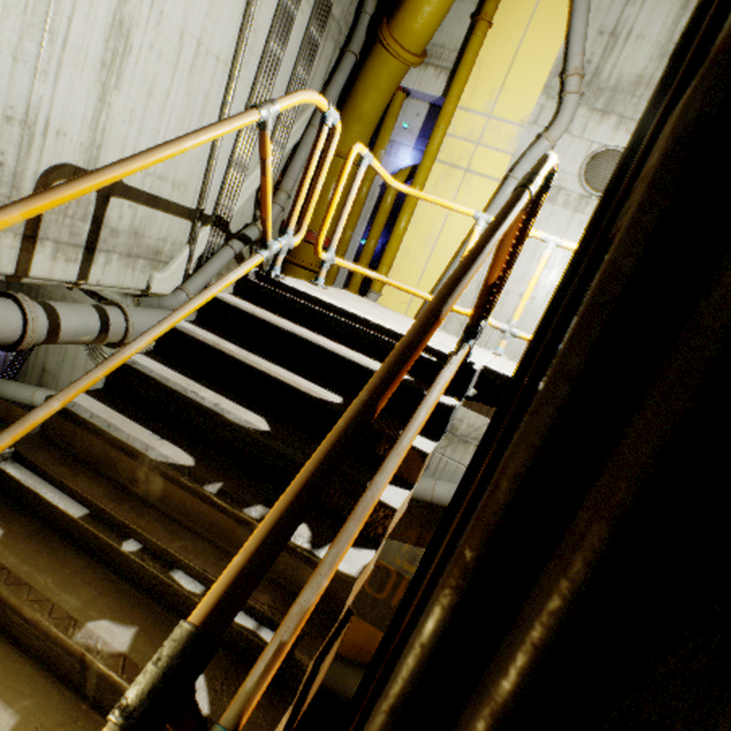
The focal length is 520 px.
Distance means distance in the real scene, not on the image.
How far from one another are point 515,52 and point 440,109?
149 centimetres

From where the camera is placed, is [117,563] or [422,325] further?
[117,563]

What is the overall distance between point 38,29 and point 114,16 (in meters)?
0.94

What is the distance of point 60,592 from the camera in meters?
2.14

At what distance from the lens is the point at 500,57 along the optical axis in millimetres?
9464

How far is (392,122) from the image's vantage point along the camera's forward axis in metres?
10.1

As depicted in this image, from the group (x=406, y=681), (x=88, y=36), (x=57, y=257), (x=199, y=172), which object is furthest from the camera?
(x=199, y=172)

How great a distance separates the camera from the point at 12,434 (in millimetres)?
2445

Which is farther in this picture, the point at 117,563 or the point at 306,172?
the point at 306,172

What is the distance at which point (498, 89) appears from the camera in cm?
950

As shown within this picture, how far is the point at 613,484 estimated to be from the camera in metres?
0.41

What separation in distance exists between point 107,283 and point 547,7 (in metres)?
8.42

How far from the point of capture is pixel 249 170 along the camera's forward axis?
28.9ft

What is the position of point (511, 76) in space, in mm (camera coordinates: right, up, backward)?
(2473, 4925, -9432)

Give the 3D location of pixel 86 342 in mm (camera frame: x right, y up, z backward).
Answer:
(-3461, 277, -6196)

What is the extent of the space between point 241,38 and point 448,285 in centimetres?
705

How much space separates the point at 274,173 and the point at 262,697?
8725mm

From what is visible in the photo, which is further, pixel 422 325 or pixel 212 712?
pixel 212 712

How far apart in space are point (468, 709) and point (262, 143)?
11.6ft

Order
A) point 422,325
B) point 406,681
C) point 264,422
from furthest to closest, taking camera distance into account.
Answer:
point 264,422, point 422,325, point 406,681

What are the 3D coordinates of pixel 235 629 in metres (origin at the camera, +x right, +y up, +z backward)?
(-0.57, -1.16, -2.16)

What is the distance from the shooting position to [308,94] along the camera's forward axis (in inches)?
144

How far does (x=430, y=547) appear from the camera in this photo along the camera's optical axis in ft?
11.9
